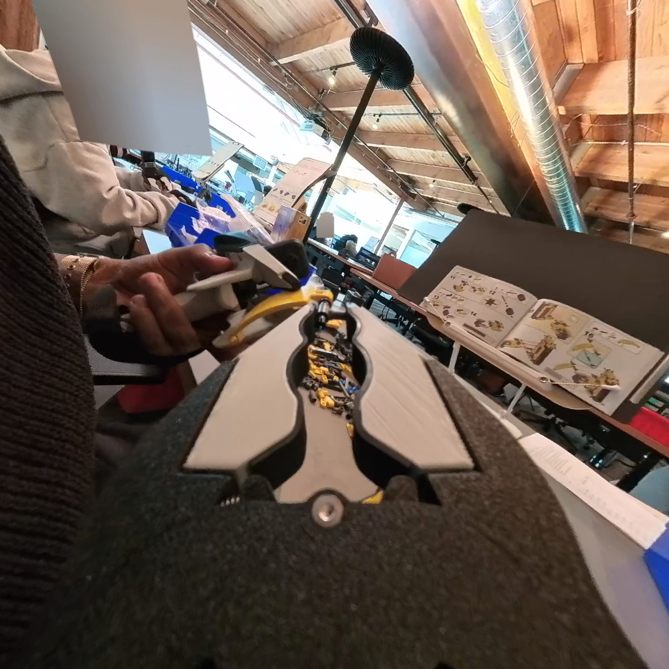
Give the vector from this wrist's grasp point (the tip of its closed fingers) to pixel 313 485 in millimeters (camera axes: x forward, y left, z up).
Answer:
(89, 18, -144)

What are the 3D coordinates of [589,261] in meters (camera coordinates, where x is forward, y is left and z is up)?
(0.515, -0.468, 0.134)

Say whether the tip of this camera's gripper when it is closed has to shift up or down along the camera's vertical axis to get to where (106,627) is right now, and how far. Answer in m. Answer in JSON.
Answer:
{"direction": "down", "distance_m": 0.056}

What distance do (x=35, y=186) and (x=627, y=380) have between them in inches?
53.77

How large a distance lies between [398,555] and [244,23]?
277.79 inches

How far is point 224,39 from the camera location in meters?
4.56

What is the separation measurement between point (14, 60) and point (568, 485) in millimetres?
1496

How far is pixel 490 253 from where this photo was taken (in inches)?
24.37

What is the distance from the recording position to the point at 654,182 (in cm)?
324.2

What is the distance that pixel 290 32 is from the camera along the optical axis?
440.2 centimetres

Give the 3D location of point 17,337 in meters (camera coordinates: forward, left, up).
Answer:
(0.142, 0.161, -0.002)

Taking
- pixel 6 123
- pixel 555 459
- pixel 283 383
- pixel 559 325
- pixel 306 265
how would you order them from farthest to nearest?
pixel 6 123, pixel 555 459, pixel 559 325, pixel 306 265, pixel 283 383

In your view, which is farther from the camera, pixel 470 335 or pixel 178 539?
pixel 470 335

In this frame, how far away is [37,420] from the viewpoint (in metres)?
0.14

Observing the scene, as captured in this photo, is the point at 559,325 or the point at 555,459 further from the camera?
the point at 555,459

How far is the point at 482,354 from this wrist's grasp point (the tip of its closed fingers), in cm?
48.0

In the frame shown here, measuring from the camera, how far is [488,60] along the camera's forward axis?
2471mm

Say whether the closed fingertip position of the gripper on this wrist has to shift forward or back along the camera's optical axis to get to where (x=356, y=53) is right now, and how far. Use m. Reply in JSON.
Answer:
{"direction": "forward", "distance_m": 1.471}

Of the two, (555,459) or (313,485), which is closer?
(313,485)

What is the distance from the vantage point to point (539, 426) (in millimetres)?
3394

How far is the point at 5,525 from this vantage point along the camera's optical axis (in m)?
0.11

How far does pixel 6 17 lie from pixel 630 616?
226.1 cm

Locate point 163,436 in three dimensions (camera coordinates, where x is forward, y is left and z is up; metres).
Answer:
(0.070, 0.043, -0.025)

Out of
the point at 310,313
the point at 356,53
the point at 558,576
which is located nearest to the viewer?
the point at 558,576

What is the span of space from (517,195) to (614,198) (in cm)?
172.6

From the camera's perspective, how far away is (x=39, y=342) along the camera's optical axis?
0.495ft
